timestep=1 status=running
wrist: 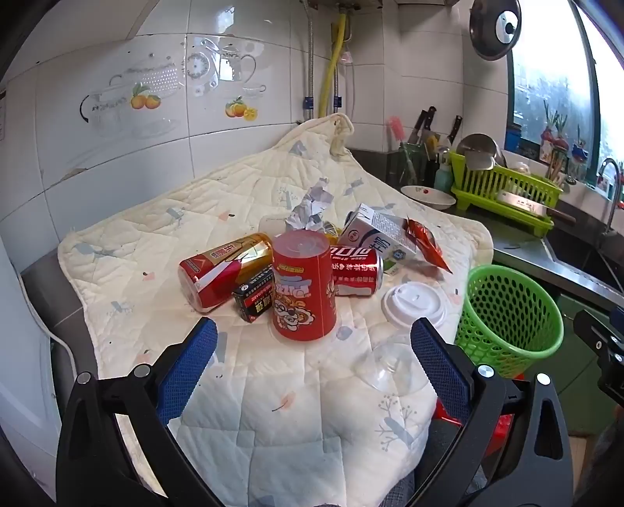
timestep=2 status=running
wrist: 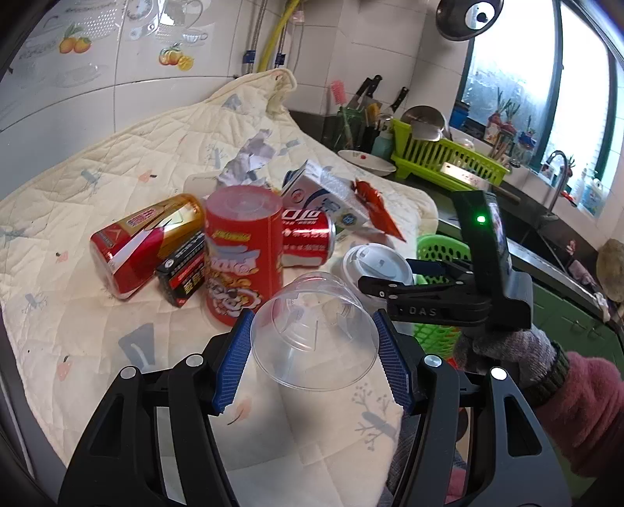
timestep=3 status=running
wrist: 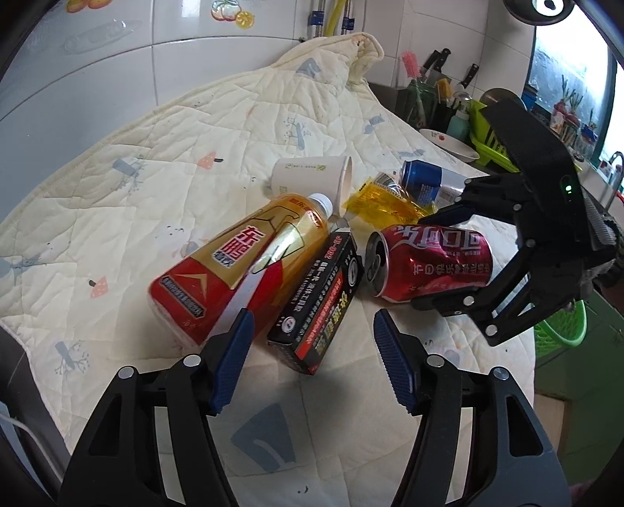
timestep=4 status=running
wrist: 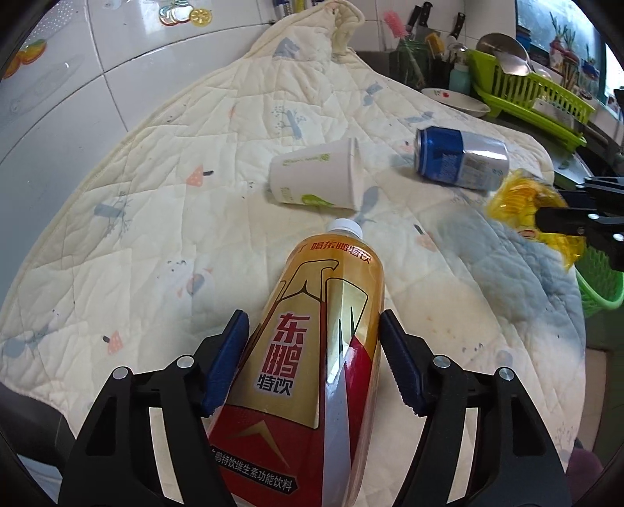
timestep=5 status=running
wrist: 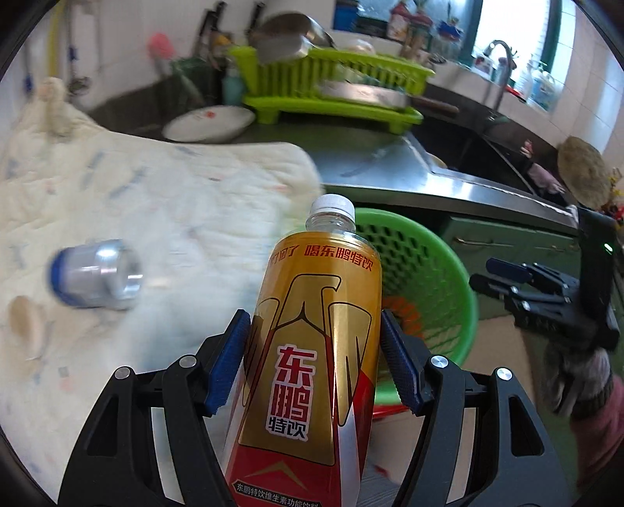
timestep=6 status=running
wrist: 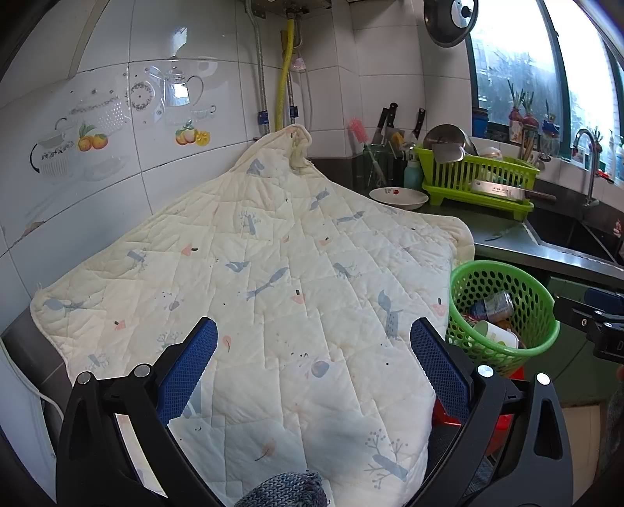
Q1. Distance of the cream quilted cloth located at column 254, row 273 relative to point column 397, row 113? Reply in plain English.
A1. 870 millimeters

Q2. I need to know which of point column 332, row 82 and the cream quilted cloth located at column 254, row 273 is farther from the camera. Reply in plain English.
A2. Point column 332, row 82, it's more distant.

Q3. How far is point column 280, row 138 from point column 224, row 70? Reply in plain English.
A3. ~258 millimeters

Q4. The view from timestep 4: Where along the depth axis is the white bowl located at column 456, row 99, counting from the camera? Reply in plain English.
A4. It's about 464 millimeters away.

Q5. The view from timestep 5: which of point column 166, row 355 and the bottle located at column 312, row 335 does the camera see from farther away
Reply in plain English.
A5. Probably point column 166, row 355.

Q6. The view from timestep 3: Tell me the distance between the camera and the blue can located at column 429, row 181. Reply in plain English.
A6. Roughly 264 millimeters from the viewpoint.

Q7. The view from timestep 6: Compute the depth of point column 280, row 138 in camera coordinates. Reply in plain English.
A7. Maybe 555 millimeters.

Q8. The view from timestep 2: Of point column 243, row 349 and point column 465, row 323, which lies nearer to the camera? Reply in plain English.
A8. Point column 243, row 349 is closer to the camera.

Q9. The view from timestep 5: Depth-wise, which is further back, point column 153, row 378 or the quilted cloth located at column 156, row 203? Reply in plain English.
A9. The quilted cloth located at column 156, row 203, I'd say.

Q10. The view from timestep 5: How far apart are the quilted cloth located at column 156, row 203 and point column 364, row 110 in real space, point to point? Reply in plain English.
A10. It comes to 414 millimeters.

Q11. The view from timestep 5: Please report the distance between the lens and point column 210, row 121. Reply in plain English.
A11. 439 millimeters, roughly.

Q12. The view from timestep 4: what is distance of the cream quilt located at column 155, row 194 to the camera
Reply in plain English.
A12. About 222 millimeters.

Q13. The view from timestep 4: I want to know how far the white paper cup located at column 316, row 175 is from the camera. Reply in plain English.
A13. Looks like 202 millimeters.

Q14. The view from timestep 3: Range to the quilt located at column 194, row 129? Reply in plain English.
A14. It's roughly 259 millimeters from the lens.

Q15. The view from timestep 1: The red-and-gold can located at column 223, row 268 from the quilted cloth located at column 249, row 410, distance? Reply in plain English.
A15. ~174 millimeters

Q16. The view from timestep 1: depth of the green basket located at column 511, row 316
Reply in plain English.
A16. Approximately 441 millimeters.

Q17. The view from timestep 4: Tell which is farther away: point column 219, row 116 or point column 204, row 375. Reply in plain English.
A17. Point column 219, row 116, it's more distant.

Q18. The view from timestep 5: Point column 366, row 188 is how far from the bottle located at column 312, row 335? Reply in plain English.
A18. The distance is about 298 millimeters.

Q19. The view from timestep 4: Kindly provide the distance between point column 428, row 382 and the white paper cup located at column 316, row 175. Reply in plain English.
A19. Best guess: 179 millimeters.

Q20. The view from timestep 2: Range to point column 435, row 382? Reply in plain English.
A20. Estimated at 62 millimeters.

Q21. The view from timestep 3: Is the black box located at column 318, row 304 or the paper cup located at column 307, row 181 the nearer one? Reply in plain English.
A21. The black box is nearer the lens.

